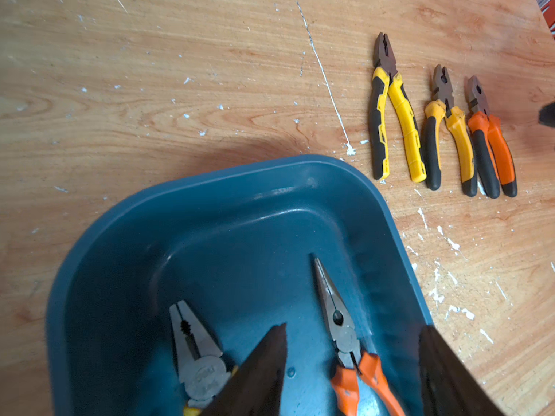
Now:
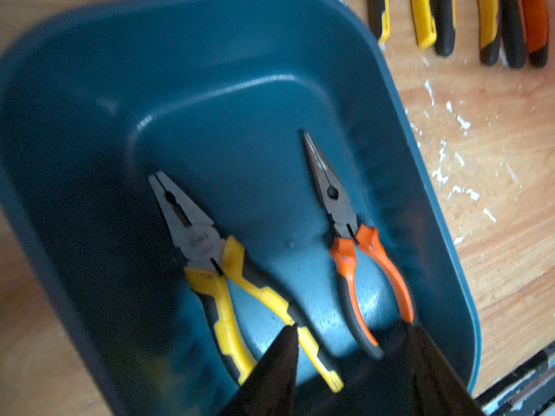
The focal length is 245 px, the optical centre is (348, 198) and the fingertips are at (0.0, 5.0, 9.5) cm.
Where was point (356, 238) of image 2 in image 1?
[360, 368]
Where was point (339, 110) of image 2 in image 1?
[346, 238]
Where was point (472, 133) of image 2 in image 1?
[462, 253]
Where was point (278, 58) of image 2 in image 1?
[298, 196]
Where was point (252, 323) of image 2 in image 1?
out of view
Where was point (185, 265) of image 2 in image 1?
[186, 404]
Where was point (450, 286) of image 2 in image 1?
out of view
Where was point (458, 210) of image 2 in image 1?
[456, 331]
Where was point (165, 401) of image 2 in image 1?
out of view
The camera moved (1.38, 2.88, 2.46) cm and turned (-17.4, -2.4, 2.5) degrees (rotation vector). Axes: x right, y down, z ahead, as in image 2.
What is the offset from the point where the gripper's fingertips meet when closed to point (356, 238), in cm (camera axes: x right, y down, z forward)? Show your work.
Same point in image 1: (360, 368)
Lens distortion: small, but non-square pixels can throw off triangulation
Depth ~ 17.7 cm
Right of the camera ~ 0.6 cm
Down from the camera ~ 2.7 cm
From the fingertips = (right, down, depth) - fingertips = (0.6, 2.7, 17.7) - (0.0, 5.0, 9.5) = (0.6, -2.3, 8.2) cm
Would closing now pinch that exact spot? no
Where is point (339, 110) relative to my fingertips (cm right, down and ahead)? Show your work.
Same point in image 1: (346, 238)
Lens distortion: small, but non-square pixels can throw off triangulation
Depth ~ 18.5 cm
Right of the camera ~ -0.6 cm
Down from the camera ~ -6.2 cm
From the fingertips = (right, down, depth) - fingertips = (-0.6, -6.2, 18.5) - (0.0, 5.0, 9.5) = (-0.6, -11.2, 9.0) cm
Would closing now pinch that exact spot? no
